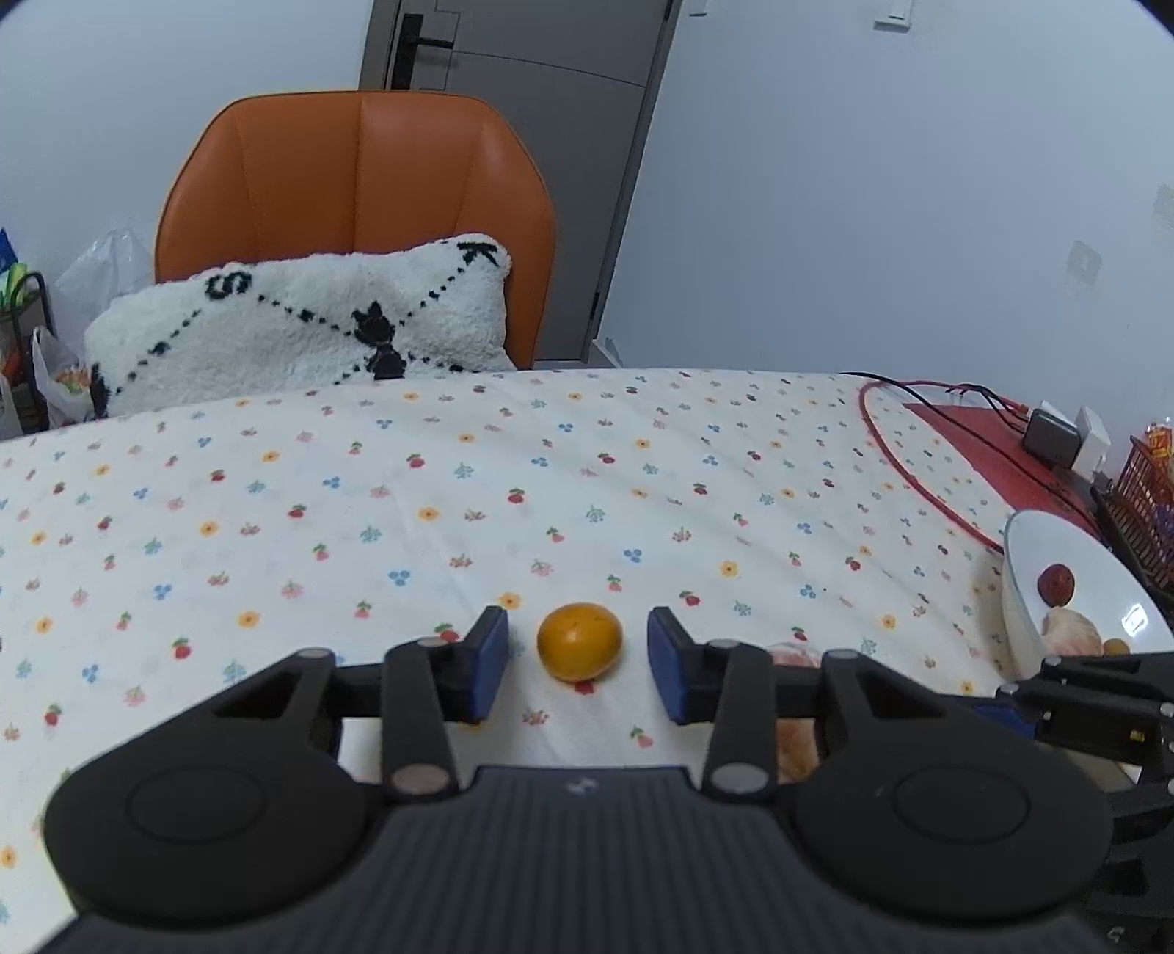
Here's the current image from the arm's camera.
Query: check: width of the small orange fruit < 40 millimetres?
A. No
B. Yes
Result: B.
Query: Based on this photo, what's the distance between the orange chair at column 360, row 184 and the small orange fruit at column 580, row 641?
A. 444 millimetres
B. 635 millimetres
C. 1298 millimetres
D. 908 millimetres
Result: B.
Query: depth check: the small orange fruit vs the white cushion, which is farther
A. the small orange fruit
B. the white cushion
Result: B.
